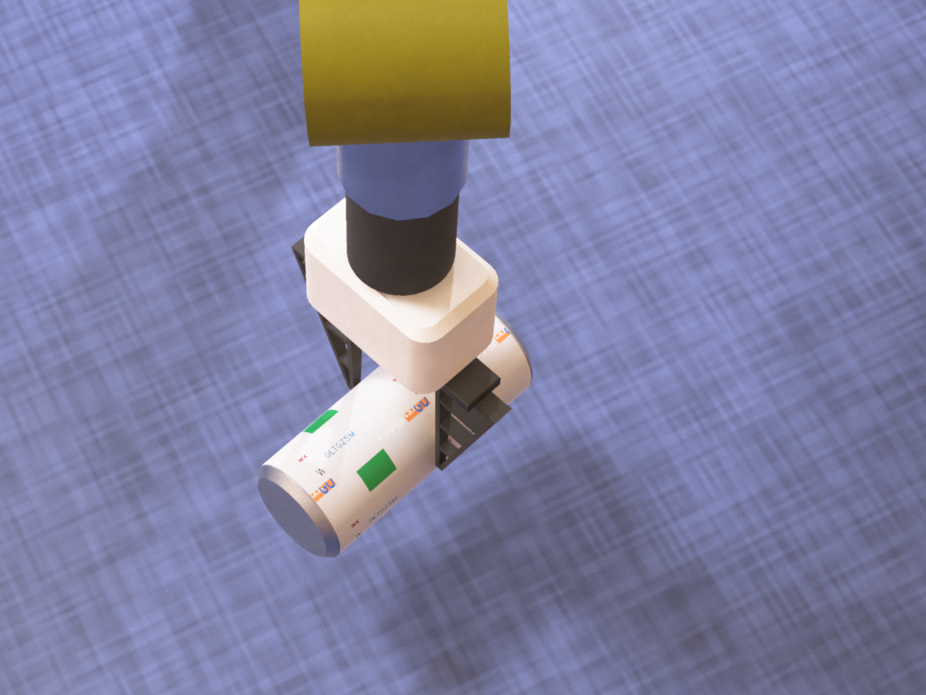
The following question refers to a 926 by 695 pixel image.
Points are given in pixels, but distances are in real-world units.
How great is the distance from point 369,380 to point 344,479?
0.181 feet

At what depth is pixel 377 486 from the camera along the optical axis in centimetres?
96.9

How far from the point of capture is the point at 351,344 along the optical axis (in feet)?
3.189

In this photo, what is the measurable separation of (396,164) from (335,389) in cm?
35.7

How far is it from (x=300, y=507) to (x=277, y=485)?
0.59 inches

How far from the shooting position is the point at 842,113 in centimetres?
120.4

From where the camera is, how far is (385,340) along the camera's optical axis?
0.883 m

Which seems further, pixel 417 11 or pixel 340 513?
pixel 340 513

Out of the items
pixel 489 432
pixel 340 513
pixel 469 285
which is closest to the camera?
pixel 469 285

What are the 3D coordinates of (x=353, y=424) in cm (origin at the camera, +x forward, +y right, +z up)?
(97.3, -4.9, -3.4)

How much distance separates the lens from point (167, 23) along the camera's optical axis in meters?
1.232

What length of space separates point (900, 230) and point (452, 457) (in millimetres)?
333

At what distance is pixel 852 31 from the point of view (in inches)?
48.37

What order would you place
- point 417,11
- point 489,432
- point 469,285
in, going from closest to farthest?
point 417,11 → point 469,285 → point 489,432

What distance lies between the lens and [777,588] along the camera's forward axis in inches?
42.41

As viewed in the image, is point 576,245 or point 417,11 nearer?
point 417,11

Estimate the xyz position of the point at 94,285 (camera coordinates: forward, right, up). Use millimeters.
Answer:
(1155, -196, 33)

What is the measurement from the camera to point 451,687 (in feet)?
3.460

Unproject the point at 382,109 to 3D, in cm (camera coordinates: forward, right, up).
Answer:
(74.6, -2.8, 8.2)

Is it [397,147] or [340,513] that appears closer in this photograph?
[397,147]

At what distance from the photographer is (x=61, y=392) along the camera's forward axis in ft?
3.697

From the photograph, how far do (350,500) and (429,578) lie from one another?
5.18 inches

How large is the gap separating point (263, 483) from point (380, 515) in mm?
54
